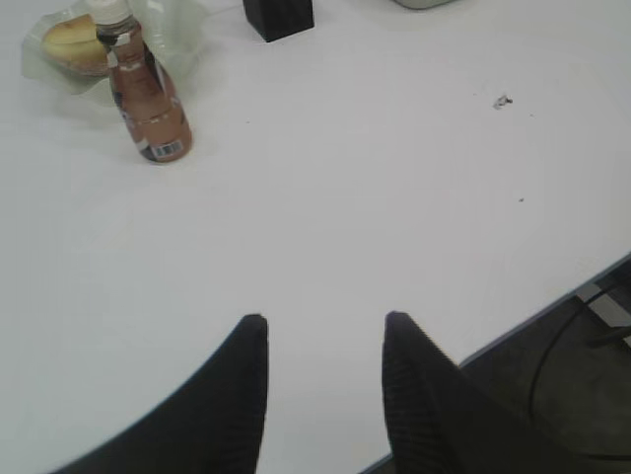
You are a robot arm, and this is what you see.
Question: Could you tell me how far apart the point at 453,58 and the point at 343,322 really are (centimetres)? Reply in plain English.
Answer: approx 37.0 centimetres

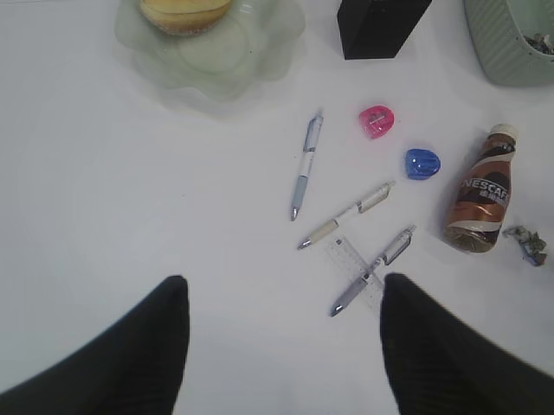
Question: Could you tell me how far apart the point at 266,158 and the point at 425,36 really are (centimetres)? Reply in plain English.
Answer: approx 29.1 centimetres

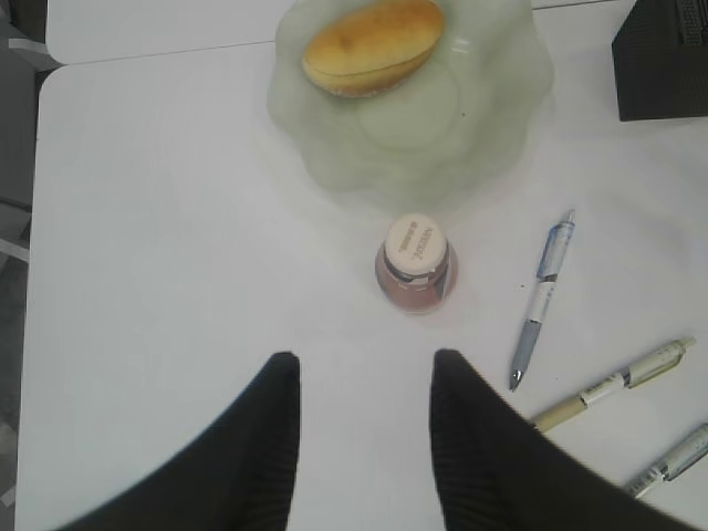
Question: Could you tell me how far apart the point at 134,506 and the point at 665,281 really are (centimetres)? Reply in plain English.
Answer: approx 44.0 centimetres

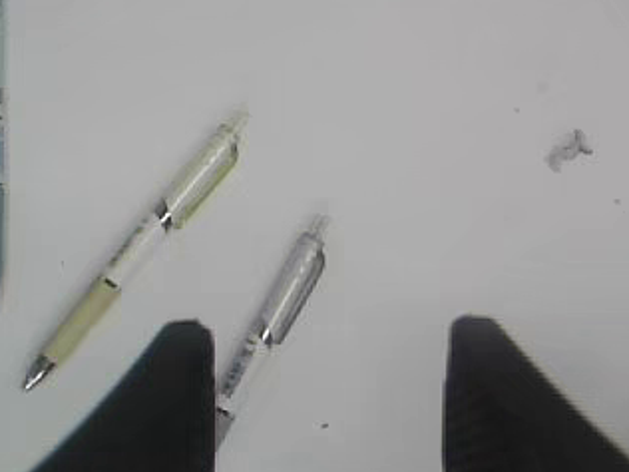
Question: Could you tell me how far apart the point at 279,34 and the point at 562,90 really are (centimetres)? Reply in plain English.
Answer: approx 13.9 centimetres

